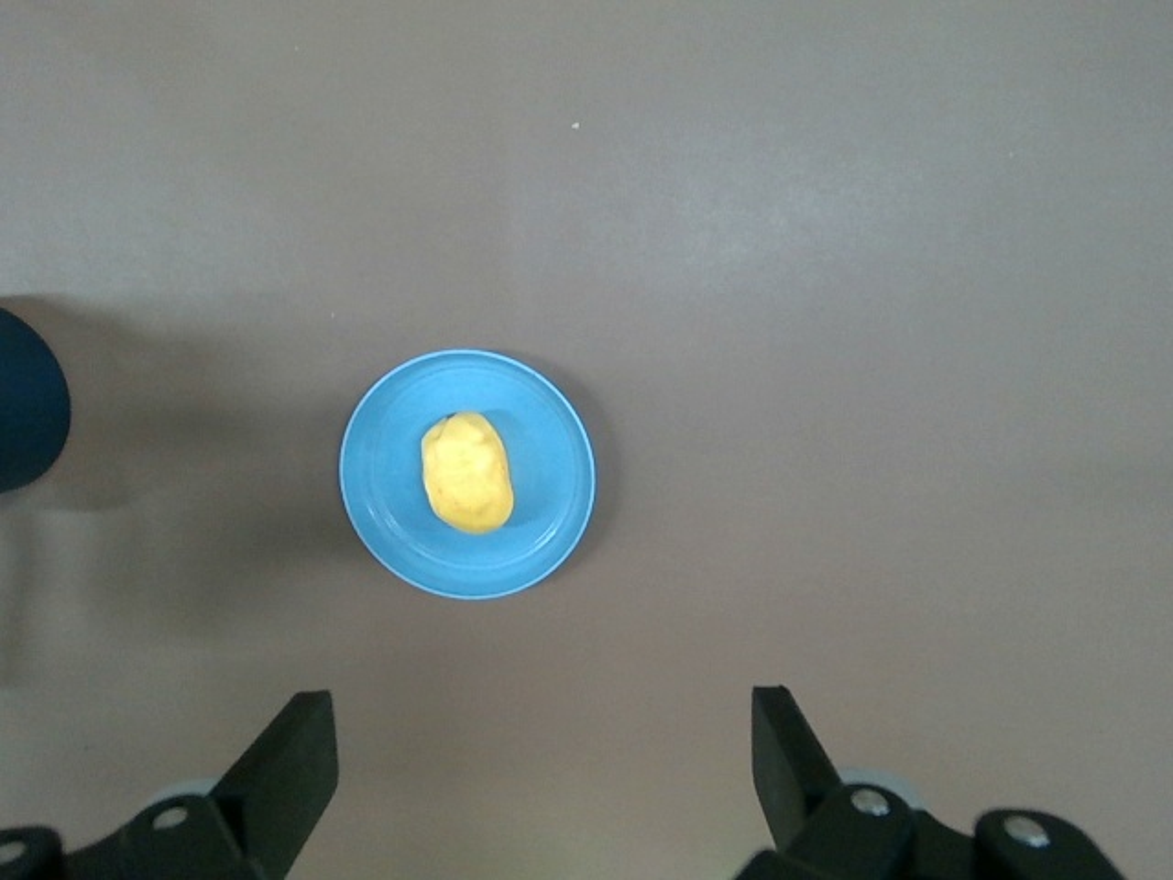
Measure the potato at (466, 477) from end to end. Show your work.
Actual size ≈ 9.0 cm
Endpoints: (456, 413), (475, 533)
Apparent size = √((475 − 456)² + (533 − 413)²) = 121 px
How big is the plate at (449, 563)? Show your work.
Actual size ≈ 19.7 cm
Endpoints: (339, 474), (594, 474)
Apparent size = 594 − 339 = 255 px
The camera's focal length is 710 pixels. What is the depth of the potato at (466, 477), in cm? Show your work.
Distance = focal length × actual size / apparent size = 710 × 9.0 / 121 = 52.8 cm
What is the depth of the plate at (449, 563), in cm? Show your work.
Distance = focal length × actual size / apparent size = 710 × 19.7 / 255 = 54.9 cm
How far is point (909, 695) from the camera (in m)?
0.59
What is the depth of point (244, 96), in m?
0.52
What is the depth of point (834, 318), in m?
0.53
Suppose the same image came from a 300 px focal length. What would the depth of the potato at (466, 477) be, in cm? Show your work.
Distance = focal length × actual size / apparent size = 300 × 9.0 / 121 = 22.3 cm
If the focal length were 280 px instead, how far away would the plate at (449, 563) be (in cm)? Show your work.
Distance = focal length × actual size / apparent size = 280 × 19.7 / 255 = 21.6 cm
